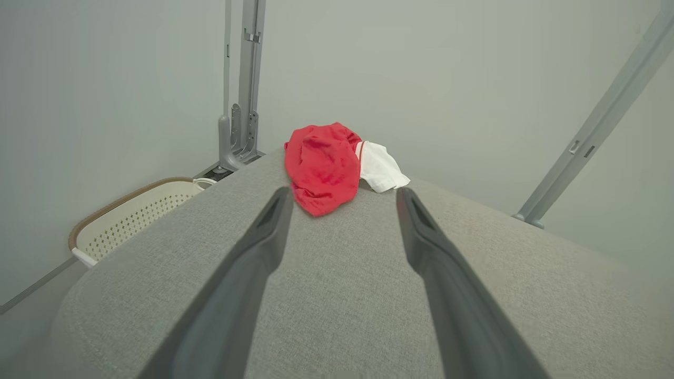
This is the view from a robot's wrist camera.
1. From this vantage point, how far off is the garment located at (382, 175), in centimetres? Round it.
About 43cm.
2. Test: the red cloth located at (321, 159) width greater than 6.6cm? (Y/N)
Y.
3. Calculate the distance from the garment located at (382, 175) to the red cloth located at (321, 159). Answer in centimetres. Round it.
About 11cm.
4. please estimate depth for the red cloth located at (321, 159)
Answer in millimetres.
About 402mm.
